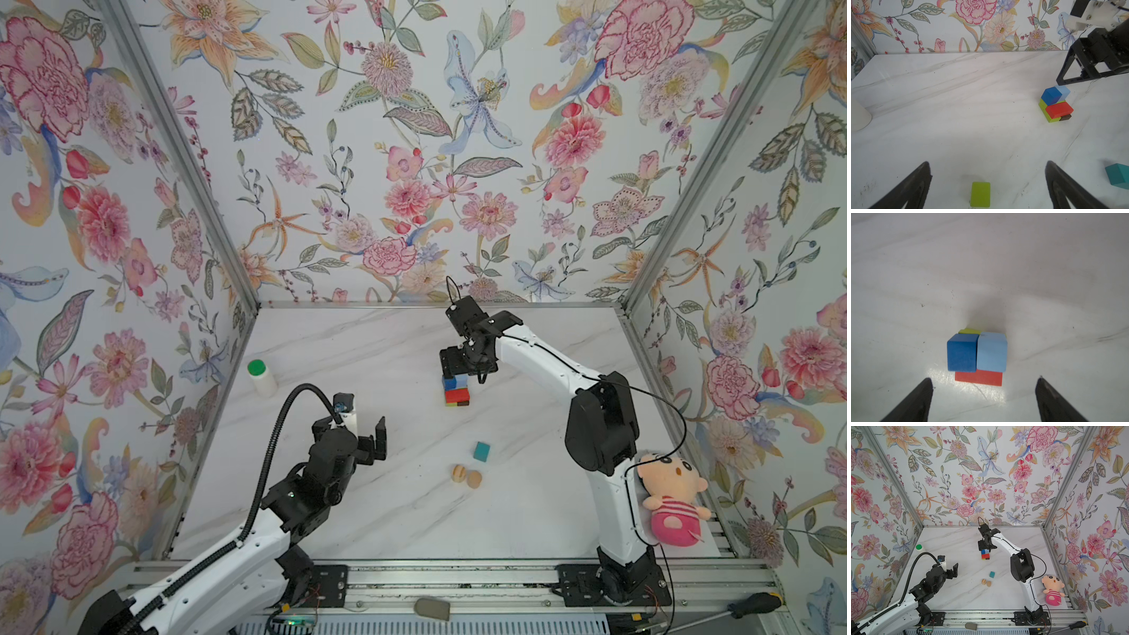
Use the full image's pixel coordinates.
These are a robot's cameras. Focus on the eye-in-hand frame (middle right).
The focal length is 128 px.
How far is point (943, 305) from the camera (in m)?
0.189
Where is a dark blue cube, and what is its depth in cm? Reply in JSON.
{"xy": [962, 352], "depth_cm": 12.9}
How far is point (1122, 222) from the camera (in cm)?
16.1
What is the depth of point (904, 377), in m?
0.203
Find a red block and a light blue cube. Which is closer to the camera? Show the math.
Red block: pixel (979, 377), depth ≈ 16.1 cm
Light blue cube: pixel (992, 352), depth ≈ 12.6 cm
Compare the depths: 12.6 < 16.1
Answer: light blue cube
